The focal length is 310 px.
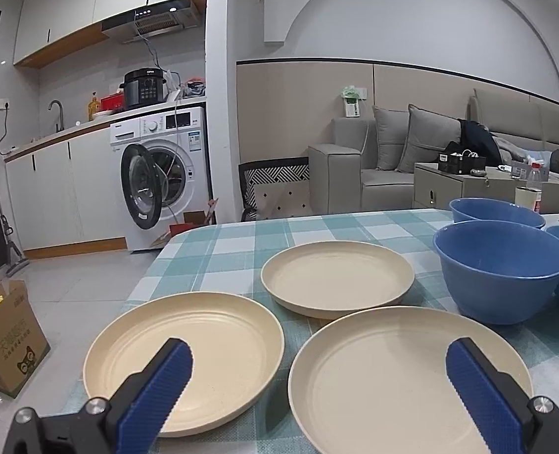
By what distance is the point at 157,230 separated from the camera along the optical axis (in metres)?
1.79

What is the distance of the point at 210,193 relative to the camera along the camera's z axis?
1.82 metres

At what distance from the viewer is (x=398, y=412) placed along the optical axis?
184 millimetres

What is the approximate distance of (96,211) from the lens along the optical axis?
184.9 cm

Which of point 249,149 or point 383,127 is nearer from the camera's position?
point 383,127

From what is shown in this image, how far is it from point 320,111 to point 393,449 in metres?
2.28

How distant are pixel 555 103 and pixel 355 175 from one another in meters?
2.83

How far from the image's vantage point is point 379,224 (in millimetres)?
625

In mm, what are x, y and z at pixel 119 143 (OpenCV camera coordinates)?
(-981, -514, 1617)

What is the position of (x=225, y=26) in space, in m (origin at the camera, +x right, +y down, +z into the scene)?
(-0.358, -1.187, 1.499)

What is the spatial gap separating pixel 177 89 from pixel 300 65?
3.013 feet

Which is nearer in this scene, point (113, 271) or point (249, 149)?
point (113, 271)

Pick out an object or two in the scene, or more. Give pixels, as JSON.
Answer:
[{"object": "cardboard box", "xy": [1, 339]}]

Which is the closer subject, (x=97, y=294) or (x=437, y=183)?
(x=437, y=183)

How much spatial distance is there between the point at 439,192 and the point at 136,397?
1.29 meters

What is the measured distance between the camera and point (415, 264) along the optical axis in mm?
430

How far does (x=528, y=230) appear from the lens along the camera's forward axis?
294mm

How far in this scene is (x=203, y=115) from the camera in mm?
1678
